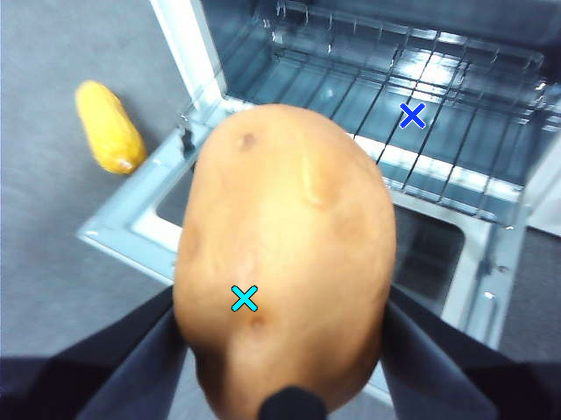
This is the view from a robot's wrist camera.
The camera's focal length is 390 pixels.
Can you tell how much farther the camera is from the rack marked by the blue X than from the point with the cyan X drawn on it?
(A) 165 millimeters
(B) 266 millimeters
(B) 266 millimeters
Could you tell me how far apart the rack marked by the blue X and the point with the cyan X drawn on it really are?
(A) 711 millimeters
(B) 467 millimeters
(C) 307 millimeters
(C) 307 millimeters
